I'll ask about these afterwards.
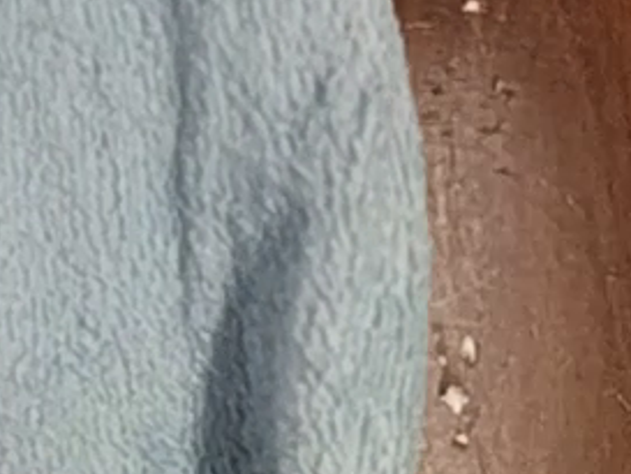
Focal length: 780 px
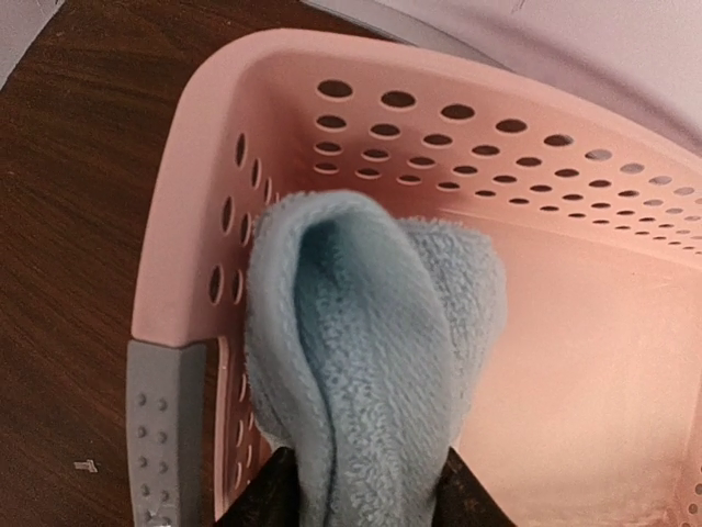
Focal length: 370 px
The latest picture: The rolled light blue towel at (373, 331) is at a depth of 7.4 cm.
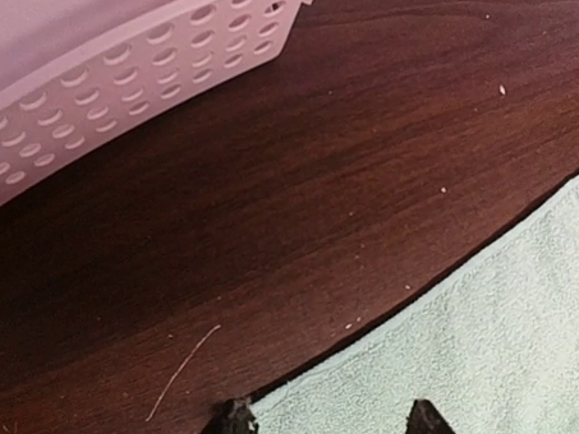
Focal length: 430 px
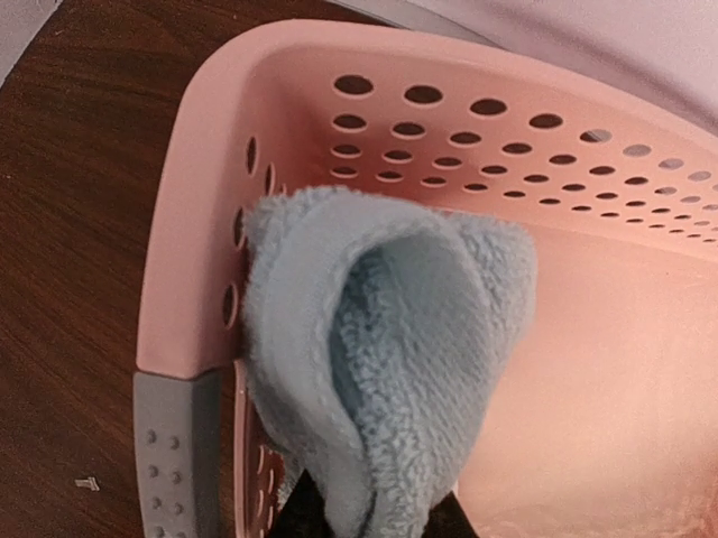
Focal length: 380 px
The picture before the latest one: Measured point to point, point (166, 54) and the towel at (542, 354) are 23.2 cm apart.
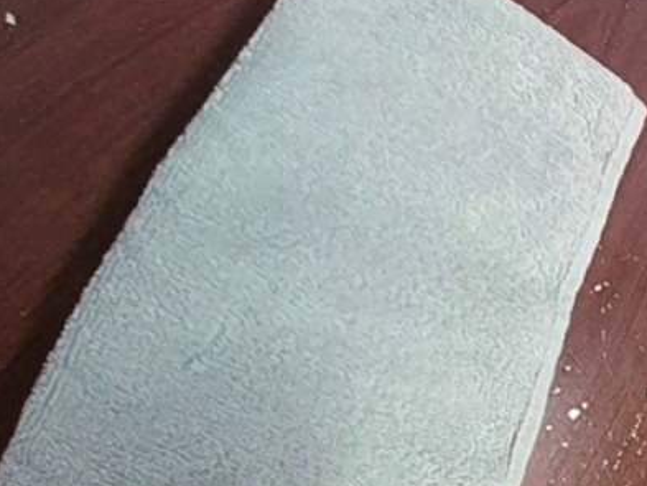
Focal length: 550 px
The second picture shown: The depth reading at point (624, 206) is 11.3 cm.
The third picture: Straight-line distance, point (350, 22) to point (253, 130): 8.3 cm.
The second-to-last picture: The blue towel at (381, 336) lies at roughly 6.4 cm from the camera.
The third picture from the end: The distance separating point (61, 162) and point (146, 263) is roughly 5.7 cm.
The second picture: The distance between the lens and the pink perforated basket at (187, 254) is 6.0 cm.
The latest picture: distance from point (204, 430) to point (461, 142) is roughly 11.6 cm
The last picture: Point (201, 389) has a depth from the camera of 12.4 cm.
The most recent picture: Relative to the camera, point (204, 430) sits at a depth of 12.1 cm.
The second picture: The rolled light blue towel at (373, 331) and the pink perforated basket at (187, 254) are 3.9 cm apart.
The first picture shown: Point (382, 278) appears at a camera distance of 9.0 cm.
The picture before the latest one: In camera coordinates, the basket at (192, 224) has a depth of 5.3 cm.
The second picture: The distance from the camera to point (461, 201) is 13.4 cm.
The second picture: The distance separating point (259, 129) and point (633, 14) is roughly 16.8 cm.
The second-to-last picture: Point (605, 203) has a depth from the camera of 11.3 cm.
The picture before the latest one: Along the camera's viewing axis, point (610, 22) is 12.0 cm out.
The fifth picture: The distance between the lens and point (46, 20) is 15.5 cm.
